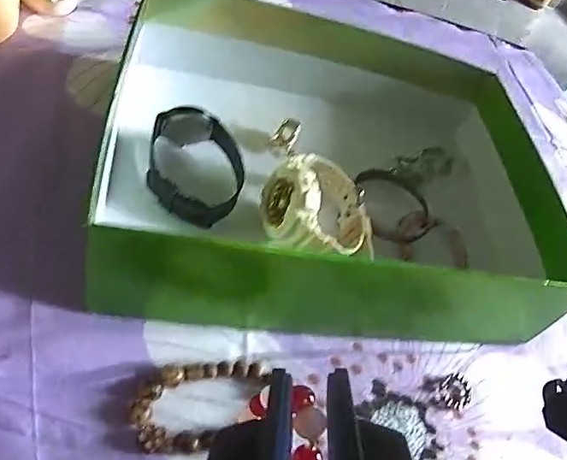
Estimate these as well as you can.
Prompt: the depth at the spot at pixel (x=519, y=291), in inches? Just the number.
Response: 10.2

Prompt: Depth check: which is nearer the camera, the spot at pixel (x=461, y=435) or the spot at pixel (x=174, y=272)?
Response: spot at pixel (x=174, y=272)

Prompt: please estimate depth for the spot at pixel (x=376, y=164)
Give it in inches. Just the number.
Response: 14.9

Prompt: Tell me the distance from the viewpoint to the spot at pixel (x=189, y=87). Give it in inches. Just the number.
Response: 14.4

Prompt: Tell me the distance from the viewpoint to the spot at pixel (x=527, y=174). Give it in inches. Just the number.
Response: 13.6

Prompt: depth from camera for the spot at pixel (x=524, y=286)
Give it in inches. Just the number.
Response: 10.0

